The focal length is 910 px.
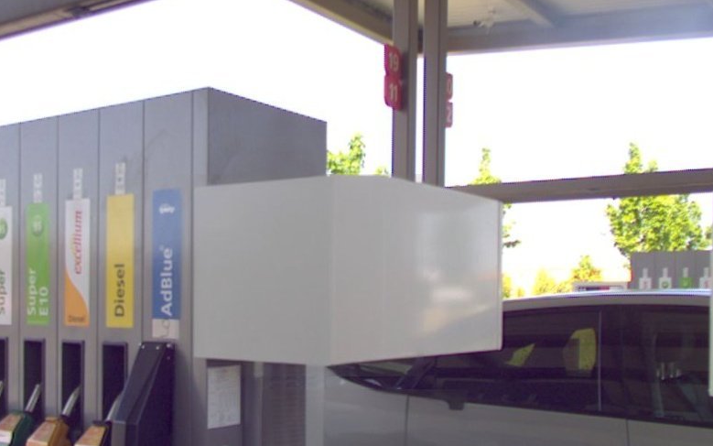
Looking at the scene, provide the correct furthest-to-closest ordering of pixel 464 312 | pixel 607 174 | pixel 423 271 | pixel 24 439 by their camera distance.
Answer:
pixel 24 439 > pixel 607 174 > pixel 423 271 > pixel 464 312

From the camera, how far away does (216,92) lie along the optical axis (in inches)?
85.0

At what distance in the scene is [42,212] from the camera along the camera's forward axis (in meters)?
2.47

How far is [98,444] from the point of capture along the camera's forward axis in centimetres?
1001

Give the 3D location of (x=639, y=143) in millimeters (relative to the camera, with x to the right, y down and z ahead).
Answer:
(7121, -1905, 24696)

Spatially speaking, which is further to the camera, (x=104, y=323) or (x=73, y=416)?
(x=73, y=416)

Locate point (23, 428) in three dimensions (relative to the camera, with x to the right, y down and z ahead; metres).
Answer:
(-4.36, 2.59, 11.36)

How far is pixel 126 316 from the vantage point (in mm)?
2143

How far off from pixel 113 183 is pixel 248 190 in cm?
42

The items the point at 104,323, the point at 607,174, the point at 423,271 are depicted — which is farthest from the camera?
the point at 607,174

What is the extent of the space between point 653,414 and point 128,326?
1.78 metres

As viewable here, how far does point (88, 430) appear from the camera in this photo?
11048mm

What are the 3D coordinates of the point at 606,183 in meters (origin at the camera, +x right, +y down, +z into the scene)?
(2.20, -0.32, 8.58)

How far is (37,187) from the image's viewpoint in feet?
7.95

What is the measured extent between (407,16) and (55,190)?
1122 mm

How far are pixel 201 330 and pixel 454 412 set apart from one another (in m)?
1.49

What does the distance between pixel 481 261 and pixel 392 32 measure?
52 centimetres

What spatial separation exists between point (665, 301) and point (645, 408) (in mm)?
416

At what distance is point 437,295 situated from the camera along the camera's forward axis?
185cm

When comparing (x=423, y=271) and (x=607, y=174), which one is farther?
(x=607, y=174)

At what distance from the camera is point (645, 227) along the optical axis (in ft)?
79.1

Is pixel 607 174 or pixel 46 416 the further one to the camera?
pixel 46 416

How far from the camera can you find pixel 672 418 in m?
3.03
